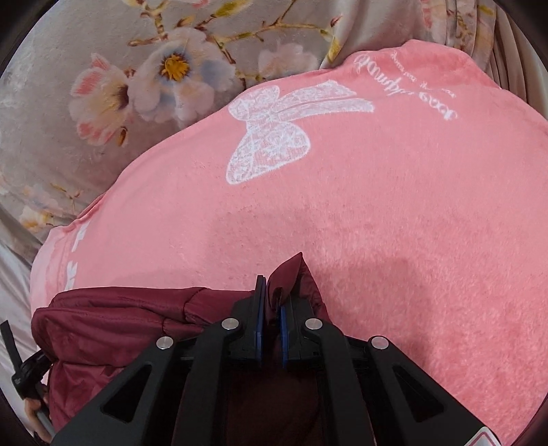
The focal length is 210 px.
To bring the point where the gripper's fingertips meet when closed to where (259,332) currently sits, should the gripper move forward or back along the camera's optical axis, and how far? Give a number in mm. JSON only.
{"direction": "back", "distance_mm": 51}

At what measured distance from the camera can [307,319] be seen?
8.3 centimetres

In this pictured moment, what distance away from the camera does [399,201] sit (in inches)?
5.36

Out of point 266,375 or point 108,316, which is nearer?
point 266,375

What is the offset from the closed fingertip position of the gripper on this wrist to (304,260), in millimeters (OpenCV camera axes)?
(19, -16, 14)

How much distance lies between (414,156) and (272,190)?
0.452ft

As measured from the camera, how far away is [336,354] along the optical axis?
62 millimetres

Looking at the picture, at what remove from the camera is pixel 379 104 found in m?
0.216

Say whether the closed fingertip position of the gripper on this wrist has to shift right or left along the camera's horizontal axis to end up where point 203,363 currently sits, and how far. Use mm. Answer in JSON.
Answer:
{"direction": "left", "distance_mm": 25}

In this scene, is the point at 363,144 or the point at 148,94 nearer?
the point at 363,144

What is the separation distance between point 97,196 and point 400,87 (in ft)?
2.519

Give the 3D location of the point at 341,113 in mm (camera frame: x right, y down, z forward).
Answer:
(83, -145, 227)

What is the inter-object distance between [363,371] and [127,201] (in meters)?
0.425

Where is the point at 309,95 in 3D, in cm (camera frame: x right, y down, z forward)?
(5.6, -22.1, 29.8)

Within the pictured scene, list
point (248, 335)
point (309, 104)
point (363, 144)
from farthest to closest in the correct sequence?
point (309, 104) > point (363, 144) > point (248, 335)

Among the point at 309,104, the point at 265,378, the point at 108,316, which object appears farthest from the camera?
the point at 309,104

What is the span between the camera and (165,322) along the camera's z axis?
129mm

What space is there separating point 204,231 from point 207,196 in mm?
54

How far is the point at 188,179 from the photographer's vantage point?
273 mm

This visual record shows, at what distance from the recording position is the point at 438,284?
94 millimetres

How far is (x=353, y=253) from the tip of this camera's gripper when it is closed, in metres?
0.054

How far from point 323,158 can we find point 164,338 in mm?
190

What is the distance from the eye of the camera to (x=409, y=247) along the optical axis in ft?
0.378

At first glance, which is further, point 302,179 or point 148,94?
point 148,94

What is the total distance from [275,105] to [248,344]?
0.348 meters

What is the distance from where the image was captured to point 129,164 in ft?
1.362

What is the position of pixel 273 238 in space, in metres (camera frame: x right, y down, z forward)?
(-0.002, 0.007, 0.164)
